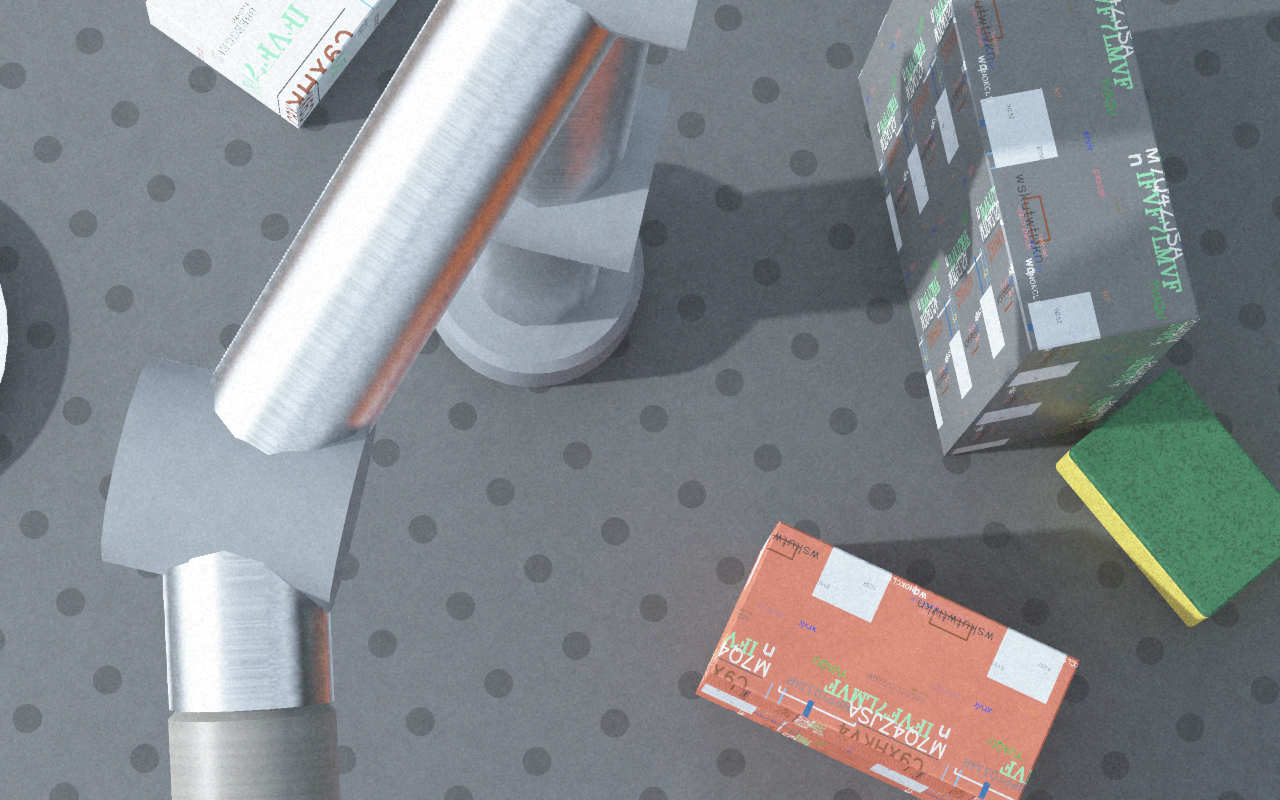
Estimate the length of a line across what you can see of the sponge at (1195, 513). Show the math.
Real size ≈ 8.6 cm
Edges: (1113, 415), (1252, 581)
Size in pixels = √((1252 - 1113)² + (581 - 415)²) = 217 px
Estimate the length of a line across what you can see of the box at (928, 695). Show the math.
Real size ≈ 13.0 cm
Edges: (735, 606), (1041, 748)
Size in pixels = √((1041 - 735)² + (748 - 606)²) = 337 px
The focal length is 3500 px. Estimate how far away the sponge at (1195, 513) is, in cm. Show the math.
Distance from the camera = focal length · real size / size in pixels = 3500 · 8.6 / 217 = 138.7 cm
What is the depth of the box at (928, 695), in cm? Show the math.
Distance from the camera = focal length · real size / size in pixels = 3500 · 13.0 / 337 = 135.0 cm
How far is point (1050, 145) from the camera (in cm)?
125.3
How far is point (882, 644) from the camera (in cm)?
134.8
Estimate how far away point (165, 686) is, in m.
1.401
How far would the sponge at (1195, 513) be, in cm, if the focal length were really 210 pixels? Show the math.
Distance from the camera = focal length · real size / size in pixels = 210 · 8.6 / 217 = 8.3 cm
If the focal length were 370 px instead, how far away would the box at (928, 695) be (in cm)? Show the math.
Distance from the camera = focal length · real size / size in pixels = 370 · 13.0 / 337 = 14.3 cm
